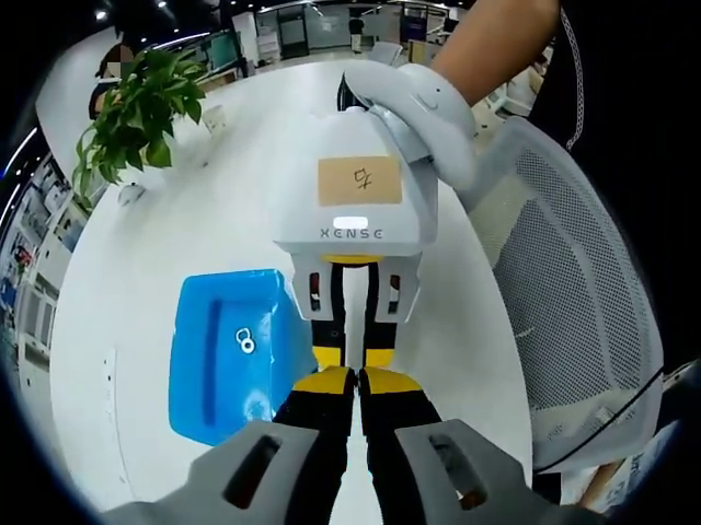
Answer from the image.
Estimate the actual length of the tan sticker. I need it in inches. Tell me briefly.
Roughly 1.0in at its longest.

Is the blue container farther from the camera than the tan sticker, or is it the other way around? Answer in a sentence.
The blue container is farther.

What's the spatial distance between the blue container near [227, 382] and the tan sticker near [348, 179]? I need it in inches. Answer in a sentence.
I get 9.4in.

